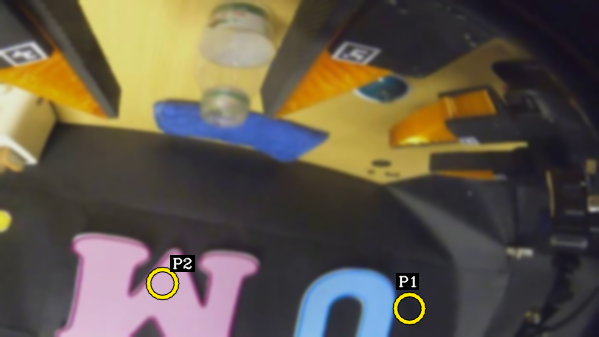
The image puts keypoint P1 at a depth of 29.6 inches.
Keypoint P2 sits 20.1 inches from the camera.
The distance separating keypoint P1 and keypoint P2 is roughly 27.5 inches.
